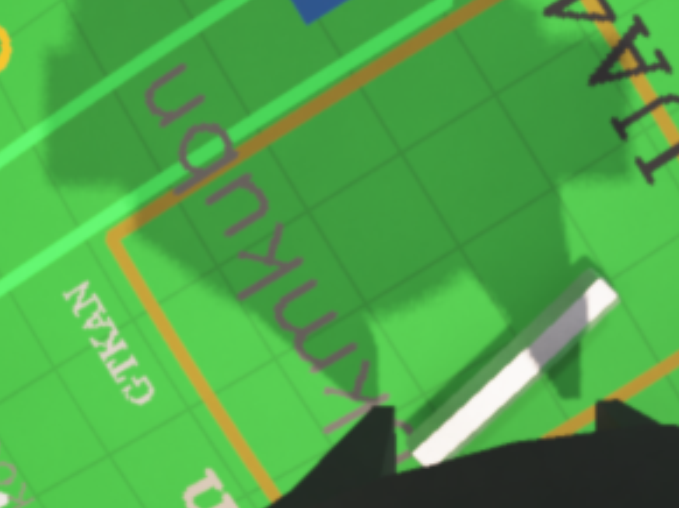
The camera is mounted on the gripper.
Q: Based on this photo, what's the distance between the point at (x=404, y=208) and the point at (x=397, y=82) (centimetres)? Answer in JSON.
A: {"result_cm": 2.3}
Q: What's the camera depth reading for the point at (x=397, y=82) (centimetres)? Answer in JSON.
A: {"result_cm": 16.4}
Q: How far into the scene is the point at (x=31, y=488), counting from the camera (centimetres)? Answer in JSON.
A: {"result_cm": 18.0}
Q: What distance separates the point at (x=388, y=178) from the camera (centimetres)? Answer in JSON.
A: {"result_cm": 16.6}
